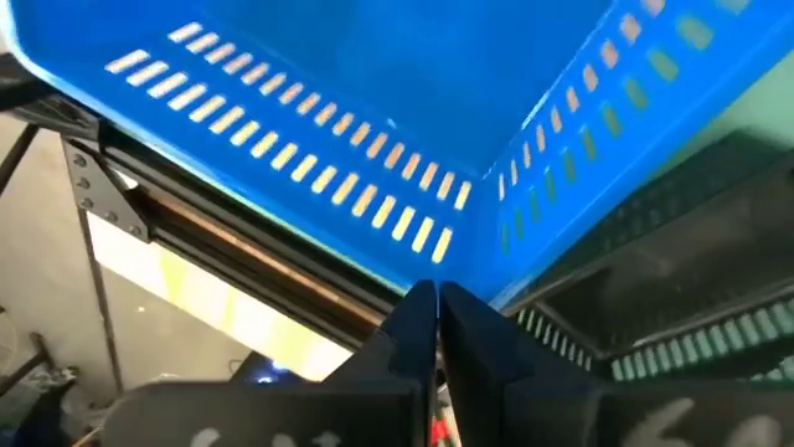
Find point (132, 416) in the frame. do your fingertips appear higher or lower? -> Higher.
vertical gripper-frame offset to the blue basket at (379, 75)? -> Up by 5.8 centimetres.
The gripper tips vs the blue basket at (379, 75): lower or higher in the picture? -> Lower.
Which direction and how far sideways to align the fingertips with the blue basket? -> Left by 2.0 centimetres.
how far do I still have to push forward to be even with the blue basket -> Approximately 9.7 centimetres.
